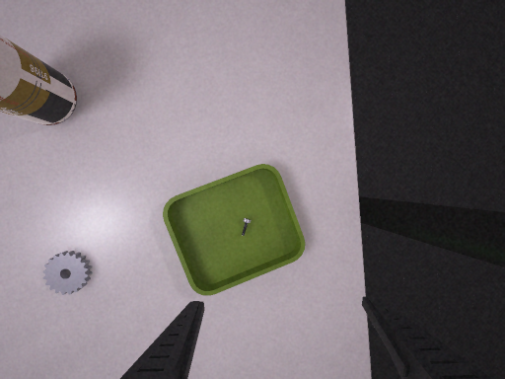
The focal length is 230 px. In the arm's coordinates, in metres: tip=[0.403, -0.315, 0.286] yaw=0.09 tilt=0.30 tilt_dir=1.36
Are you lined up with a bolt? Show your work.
Bolt: pixel (246, 224)
Going straight down, the gripper lands at: (250, 223)
Gap right in the image ≈ -0.006 m
Gap up in the image ≈ 0.000 m
Image right, in the arm's axes = (cos(yaw), sin(yaw)) = (cos(0.09), sin(0.09)) = (0.996, 0.090)
Image up, in the arm's axes = (-sin(yaw), cos(yaw)) = (-0.090, 0.996)
Move = gap right × image right + gap up × image up = -0.006 × (0.996, 0.090) + 0.000 × (-0.090, 0.996) = (-0.006, -0.001) m
Target = tip + move = (0.403, -0.315) + (-0.006, -0.001) = (0.397, -0.316) m
Distance to move = √((-0.006)² + (-0.001)²) = 0.006 m
Lined up (within 0.02 m)? 0.006 < 0.02, so yes
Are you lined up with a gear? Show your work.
Gear: pixel (60, 275)
Going straight down, the gripper lands at: (250, 223)
Gap right in the image ≈ -0.232 m
Gap up in the image ≈ -0.052 m
Image right, in the arm's axes = (cos(yaw), sin(yaw)) = (cos(0.09), sin(0.09)) = (0.996, 0.090)
Image up, in the arm's axes = (-sin(yaw), cos(yaw)) = (-0.090, 0.996)
Move = gap right × image right + gap up × image up = -0.232 × (0.996, 0.090) + (-0.052) × (-0.090, 0.996) = (-0.226, -0.073) m
Target = tip + move = (0.403, -0.315) + (-0.226, -0.073) = (0.177, -0.388) m
Distance to move = √((-0.226)² + (-0.073)²) = 0.237 m
Lined up (within 0.02 m)? 0.237 ≥ 0.02, so no
